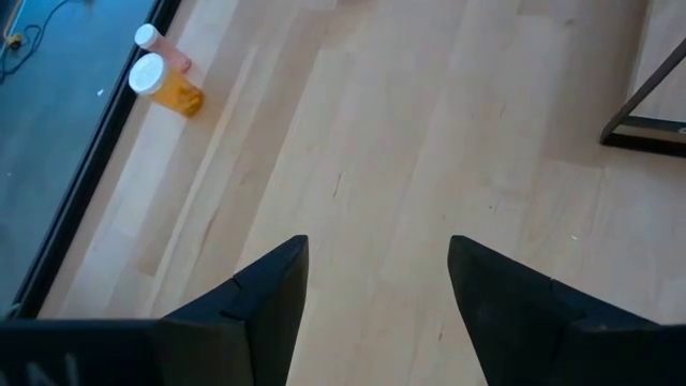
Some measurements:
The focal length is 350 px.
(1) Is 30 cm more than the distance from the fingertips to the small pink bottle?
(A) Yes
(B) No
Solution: B
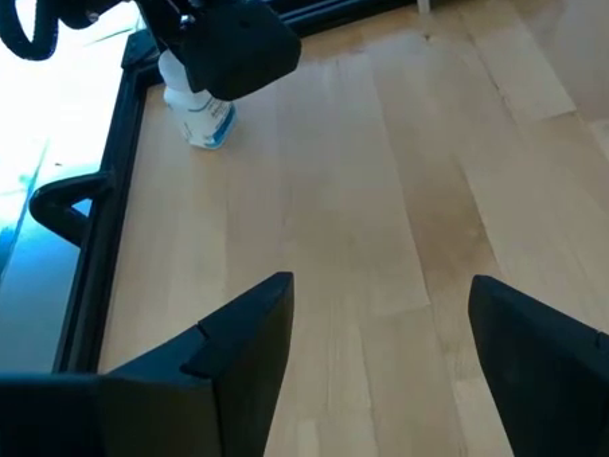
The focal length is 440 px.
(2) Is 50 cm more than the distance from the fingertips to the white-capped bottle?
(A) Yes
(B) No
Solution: A
